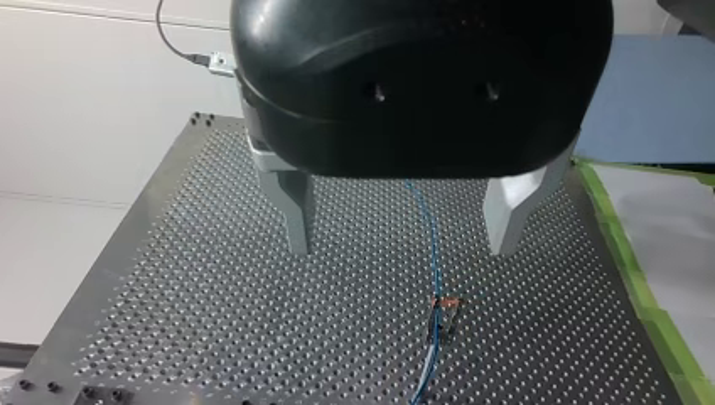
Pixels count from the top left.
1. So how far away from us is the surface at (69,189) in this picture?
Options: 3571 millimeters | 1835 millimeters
1835 millimeters
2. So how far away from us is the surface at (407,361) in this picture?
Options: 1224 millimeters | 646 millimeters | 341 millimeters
646 millimeters
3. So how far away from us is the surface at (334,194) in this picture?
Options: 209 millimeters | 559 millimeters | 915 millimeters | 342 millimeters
915 millimeters
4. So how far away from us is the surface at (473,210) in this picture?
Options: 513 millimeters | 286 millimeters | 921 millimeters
921 millimeters
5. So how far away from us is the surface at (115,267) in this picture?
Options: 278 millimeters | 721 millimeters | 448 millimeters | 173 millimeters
721 millimeters
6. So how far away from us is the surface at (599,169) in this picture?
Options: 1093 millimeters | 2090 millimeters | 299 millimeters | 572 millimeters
1093 millimeters
